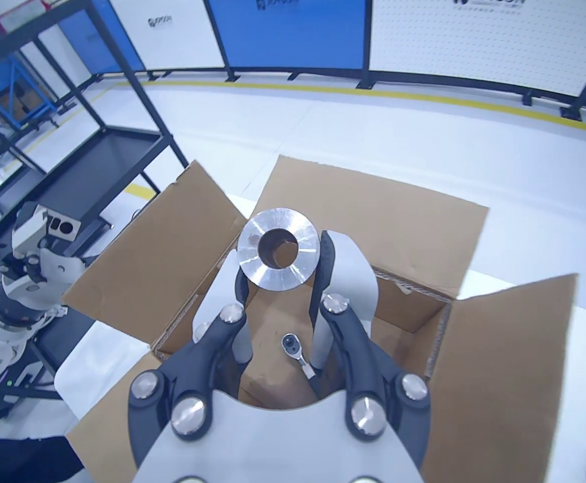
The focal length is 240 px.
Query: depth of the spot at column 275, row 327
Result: 0.439 metres
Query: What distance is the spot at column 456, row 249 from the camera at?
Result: 0.283 metres
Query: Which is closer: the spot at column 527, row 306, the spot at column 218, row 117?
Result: The spot at column 527, row 306
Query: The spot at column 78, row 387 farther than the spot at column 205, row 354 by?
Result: 0.395 metres
